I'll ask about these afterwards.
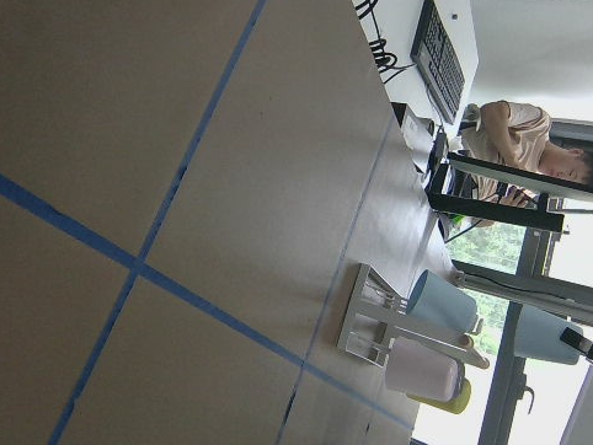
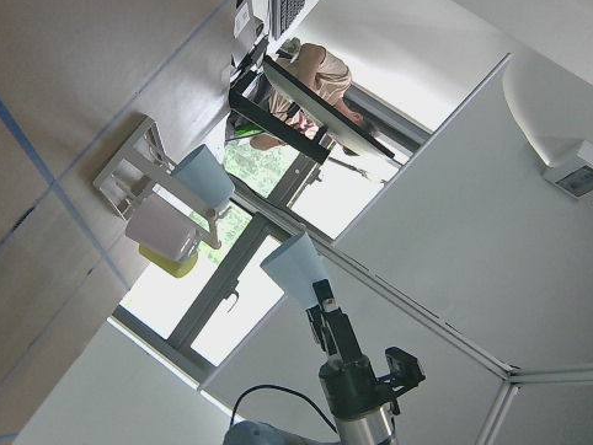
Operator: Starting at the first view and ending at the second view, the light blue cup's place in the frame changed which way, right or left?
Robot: Left
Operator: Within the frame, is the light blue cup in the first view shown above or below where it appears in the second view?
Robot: Below
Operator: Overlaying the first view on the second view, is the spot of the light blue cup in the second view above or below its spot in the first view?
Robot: Above
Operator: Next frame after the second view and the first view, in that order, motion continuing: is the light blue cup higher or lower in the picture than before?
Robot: Lower
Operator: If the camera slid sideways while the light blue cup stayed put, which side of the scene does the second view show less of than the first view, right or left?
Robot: Left
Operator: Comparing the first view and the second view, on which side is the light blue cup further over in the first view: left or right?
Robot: Right
